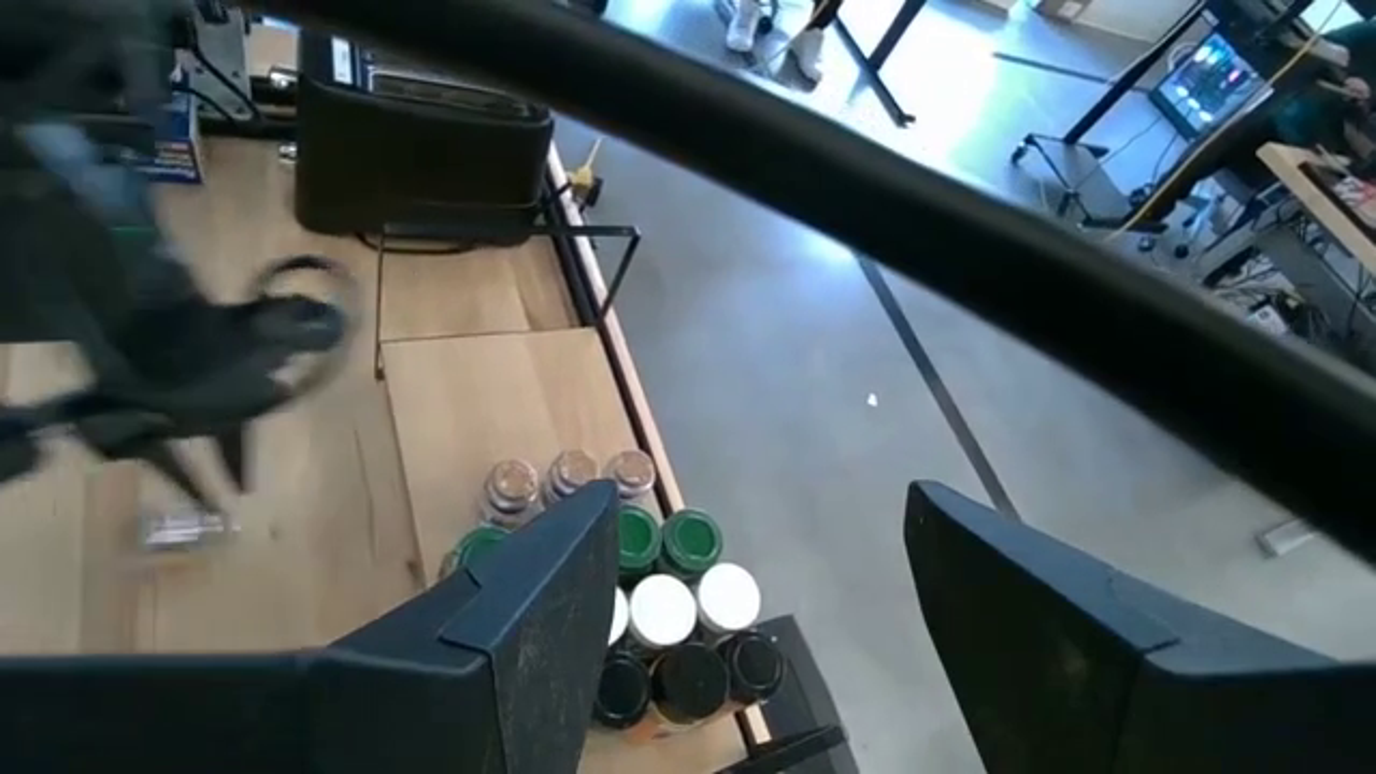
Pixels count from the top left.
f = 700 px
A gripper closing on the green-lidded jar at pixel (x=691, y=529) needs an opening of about 4 centimeters.
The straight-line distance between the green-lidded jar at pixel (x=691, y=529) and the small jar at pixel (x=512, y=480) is 13 centimeters.
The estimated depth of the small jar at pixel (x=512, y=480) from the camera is 50 centimeters.
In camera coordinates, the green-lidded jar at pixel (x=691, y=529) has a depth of 48 centimeters.
